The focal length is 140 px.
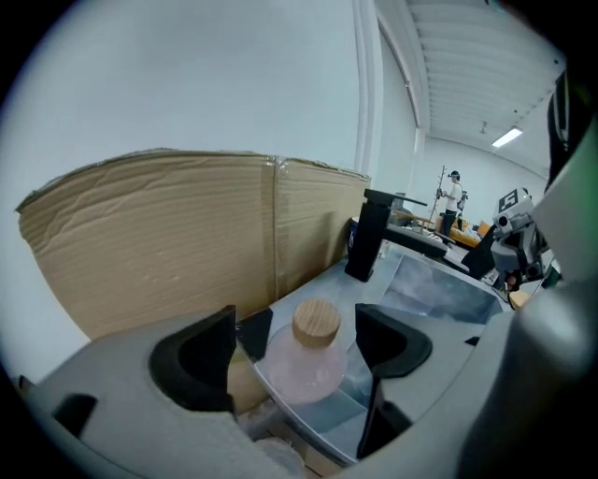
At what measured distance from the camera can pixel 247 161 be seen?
141 mm

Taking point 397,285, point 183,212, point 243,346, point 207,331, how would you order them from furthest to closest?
point 397,285, point 243,346, point 183,212, point 207,331

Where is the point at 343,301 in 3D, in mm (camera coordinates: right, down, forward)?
(75, 107, 218)

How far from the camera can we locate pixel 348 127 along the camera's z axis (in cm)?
28.4

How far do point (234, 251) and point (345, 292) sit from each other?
7.70 inches

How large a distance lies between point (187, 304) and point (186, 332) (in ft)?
0.389

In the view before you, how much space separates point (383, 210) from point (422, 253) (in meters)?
0.092

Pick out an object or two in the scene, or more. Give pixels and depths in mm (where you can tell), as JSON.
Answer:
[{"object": "pale pink bottle", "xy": [307, 364]}, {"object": "steel sink counter", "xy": [322, 280], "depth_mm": 265}]

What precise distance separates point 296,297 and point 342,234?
19.2 centimetres

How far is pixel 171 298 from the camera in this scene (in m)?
0.123

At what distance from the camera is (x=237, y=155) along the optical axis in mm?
133

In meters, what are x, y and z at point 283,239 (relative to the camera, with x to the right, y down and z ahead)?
(-0.022, 0.003, 0.212)

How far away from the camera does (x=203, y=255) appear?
0.458ft

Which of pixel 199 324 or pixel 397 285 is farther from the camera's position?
pixel 397 285

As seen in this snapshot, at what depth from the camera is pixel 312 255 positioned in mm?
275

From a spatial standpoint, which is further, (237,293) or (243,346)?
(237,293)

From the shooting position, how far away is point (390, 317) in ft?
0.229

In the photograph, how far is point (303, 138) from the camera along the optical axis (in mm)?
206
